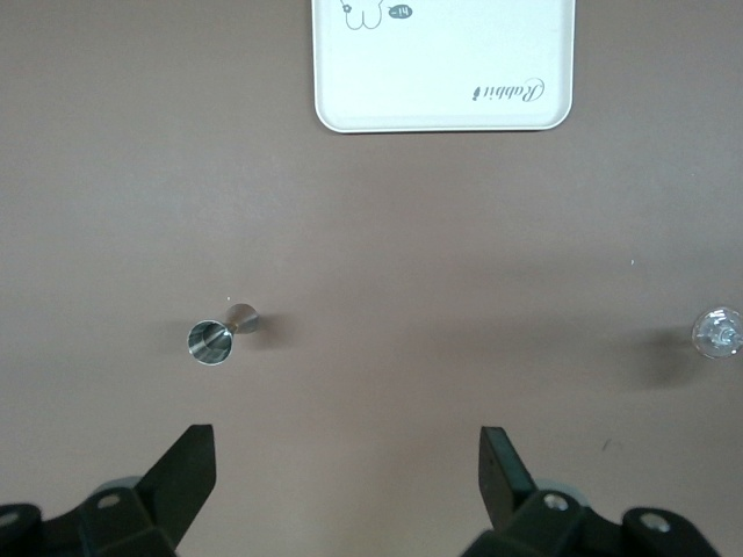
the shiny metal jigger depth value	496 mm
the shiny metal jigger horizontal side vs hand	left
